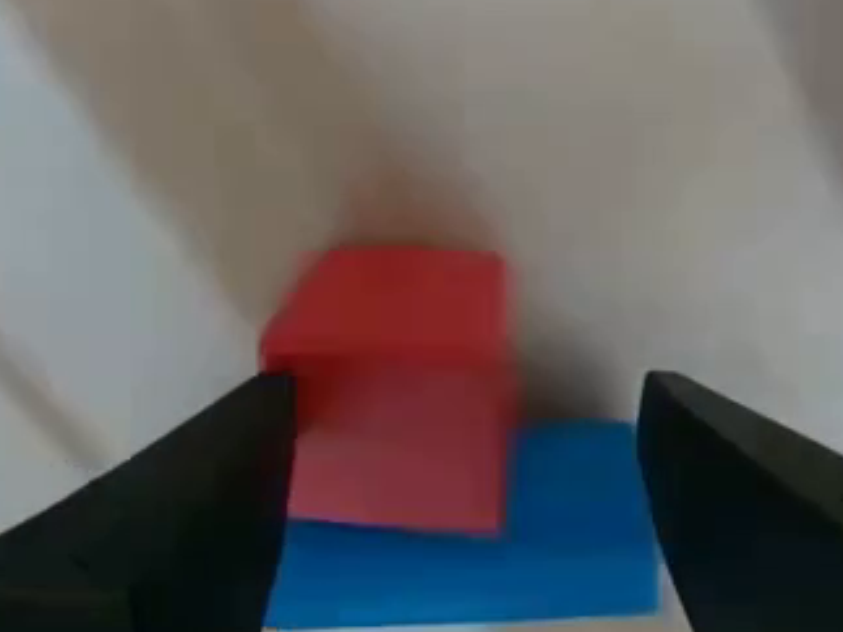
### Rotate the picture 90 degrees anticlockwise: which edge, top or bottom, is the blue block near (551, 536) now closer to?
top

### For a grab at the centre of this view, which way would the grab be too far relative to the blue block near (551, 536), right or left?
left

### If each object's y is its pixel distance from the top edge of the image, which is nearer zero, the blue block near (551, 536) or the red block near (387, 379)?
the red block

